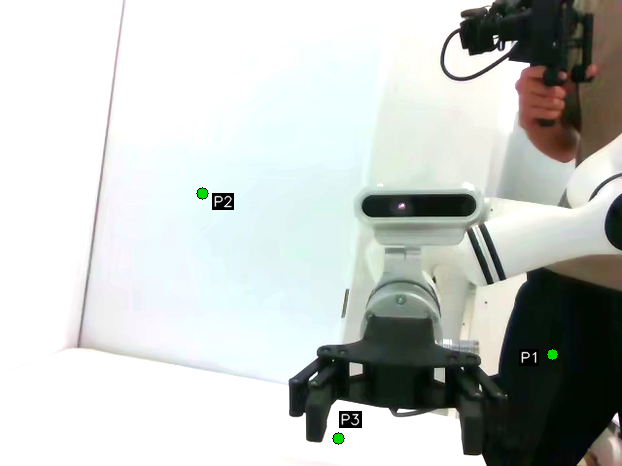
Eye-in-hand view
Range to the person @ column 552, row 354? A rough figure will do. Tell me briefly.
Approximately 1046 millimeters.
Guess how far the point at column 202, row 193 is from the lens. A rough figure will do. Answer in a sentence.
I'd estimate 857 millimeters.
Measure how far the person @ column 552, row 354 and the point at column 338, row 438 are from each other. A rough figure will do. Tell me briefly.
About 534 millimeters apart.
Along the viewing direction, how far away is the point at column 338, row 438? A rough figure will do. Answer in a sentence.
I'd estimate 687 millimeters.
